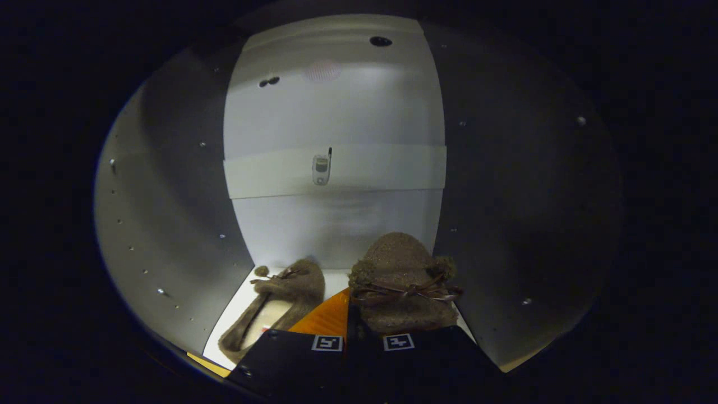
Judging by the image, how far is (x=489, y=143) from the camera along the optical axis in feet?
0.476

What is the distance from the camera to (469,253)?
0.200 meters

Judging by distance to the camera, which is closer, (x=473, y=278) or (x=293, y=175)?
(x=473, y=278)

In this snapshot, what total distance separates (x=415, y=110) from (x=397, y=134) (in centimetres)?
5.0

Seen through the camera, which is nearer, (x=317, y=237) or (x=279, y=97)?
(x=279, y=97)

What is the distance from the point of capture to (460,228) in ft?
0.730

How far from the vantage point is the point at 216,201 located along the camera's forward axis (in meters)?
0.216

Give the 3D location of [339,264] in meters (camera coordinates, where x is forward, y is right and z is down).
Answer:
(0.306, -0.043, 0.109)

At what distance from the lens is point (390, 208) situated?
0.875ft

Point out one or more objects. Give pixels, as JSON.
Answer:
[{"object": "shoe cabinet", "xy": [168, 224]}]

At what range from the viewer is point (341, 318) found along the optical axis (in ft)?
0.298

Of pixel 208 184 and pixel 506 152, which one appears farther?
pixel 208 184

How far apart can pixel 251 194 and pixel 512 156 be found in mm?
334

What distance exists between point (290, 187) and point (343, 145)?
0.325 ft

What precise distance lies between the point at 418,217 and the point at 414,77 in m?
0.250

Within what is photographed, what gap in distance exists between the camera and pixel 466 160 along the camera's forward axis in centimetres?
19.3

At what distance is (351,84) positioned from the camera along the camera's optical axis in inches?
7.72

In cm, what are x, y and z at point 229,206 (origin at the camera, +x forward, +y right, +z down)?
(24.5, -22.1, -0.5)
